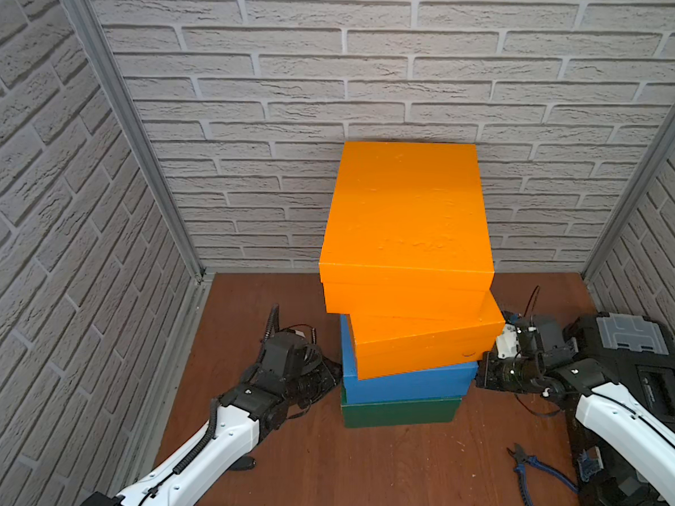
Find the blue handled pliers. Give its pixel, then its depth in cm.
(522, 459), 87.2 cm
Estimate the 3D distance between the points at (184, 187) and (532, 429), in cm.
103.2
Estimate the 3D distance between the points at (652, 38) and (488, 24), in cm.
32.2
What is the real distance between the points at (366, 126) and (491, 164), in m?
0.320
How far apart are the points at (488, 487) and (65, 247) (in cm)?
92.5
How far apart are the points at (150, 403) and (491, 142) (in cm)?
103.8
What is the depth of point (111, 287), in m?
0.863
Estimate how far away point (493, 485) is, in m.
0.849
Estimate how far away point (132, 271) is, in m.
0.944
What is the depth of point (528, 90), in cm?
86.9
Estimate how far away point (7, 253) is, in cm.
60.7
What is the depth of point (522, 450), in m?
0.889
